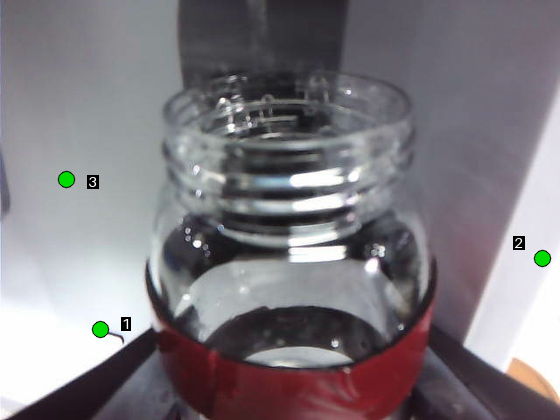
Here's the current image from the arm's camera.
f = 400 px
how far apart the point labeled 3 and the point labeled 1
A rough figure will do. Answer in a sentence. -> A string stretched from the point labeled 3 to the point labeled 1 would measure 4 in.
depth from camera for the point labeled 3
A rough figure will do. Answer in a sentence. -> The distance between the camera and the point labeled 3 comes out to 6 in.
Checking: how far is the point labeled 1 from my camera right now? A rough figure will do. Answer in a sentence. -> The point labeled 1 has a depth from the camera of 9 in.
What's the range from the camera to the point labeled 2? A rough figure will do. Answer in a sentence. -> From where the picture was taken, the point labeled 2 is about 4 in away.
